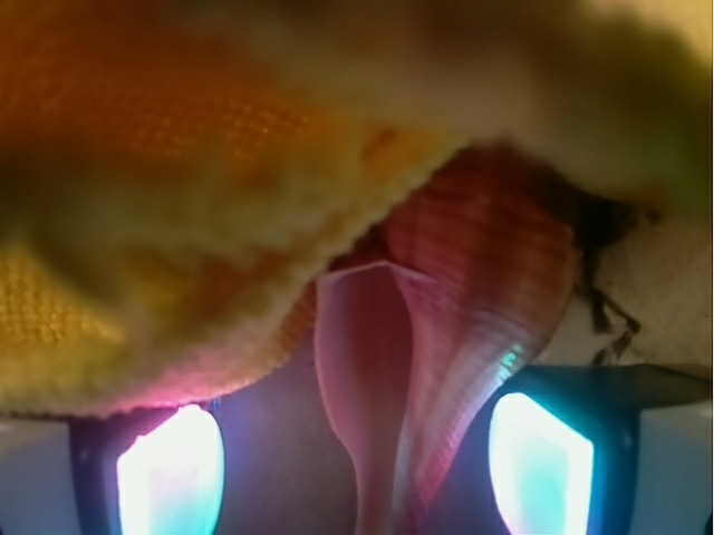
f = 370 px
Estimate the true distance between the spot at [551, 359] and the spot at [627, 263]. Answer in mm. 24mm
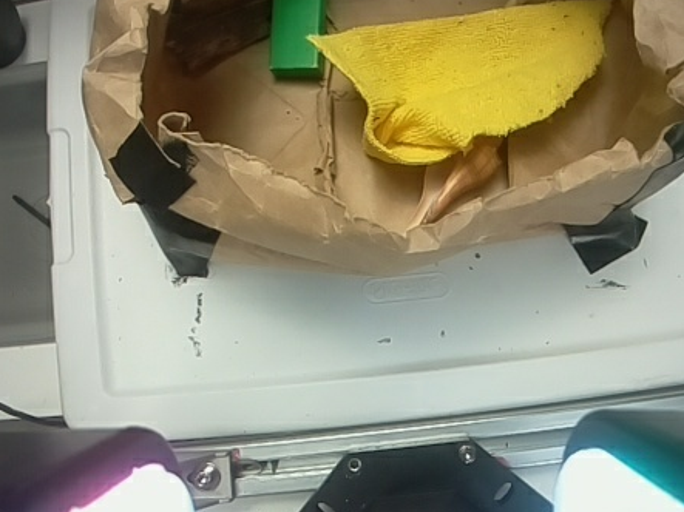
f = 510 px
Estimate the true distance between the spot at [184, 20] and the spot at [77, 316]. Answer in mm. 182mm
